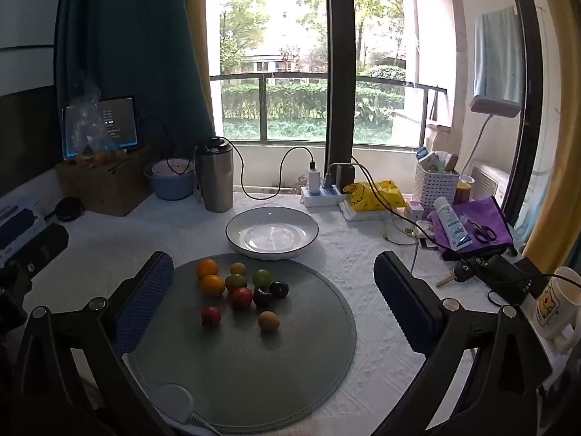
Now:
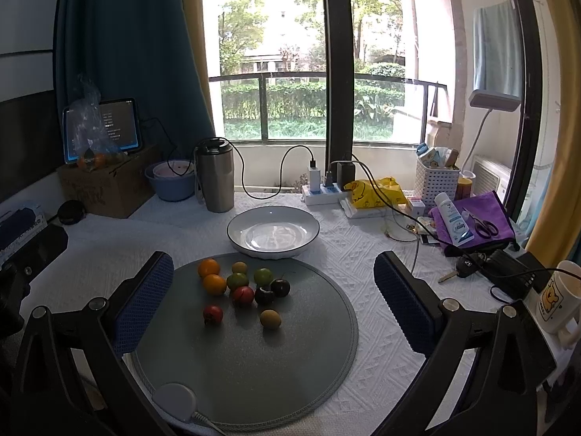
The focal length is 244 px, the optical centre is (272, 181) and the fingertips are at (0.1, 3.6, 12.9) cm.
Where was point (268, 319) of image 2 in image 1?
[267, 321]
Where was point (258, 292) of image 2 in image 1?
[256, 294]
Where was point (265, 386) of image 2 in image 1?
[263, 388]
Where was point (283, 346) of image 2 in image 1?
[281, 349]
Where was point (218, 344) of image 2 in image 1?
[216, 345]
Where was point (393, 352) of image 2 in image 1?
[391, 355]
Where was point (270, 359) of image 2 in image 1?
[268, 362]
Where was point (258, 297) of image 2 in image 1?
[257, 298]
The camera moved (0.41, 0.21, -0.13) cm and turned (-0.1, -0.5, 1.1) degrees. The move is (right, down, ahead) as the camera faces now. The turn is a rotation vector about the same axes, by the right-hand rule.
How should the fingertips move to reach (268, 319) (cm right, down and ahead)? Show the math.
Same point in image 1: (267, 321)
Lens distortion: too large to triangulate
Depth by eye ≈ 27.3 cm
Right of the camera ≈ -0.5 cm
Down from the camera ≈ 17.5 cm
From the fingertips = (right, down, depth) - fingertips = (-0.5, 17.5, 27.3) - (0.1, 3.6, 12.9) = (-0.6, 13.9, 14.4) cm
Would the fingertips close on that exact spot? no
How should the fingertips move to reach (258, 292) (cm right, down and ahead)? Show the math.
Same point in image 1: (256, 294)
Lens distortion: small
Without the rotation = (256, 294) rotated by (0.1, 0.5, -1.1) degrees = (260, 294)
Disparity in x = 260 - 258 = 2 px, too small to triangulate
Depth by eye ≈ 31.6 cm
Right of the camera ≈ -2.0 cm
Down from the camera ≈ 15.6 cm
From the fingertips = (right, down, depth) - fingertips = (-2.0, 15.6, 31.6) - (0.1, 3.6, 12.9) = (-2.1, 12.0, 18.7) cm
Would the fingertips close on that exact spot? no
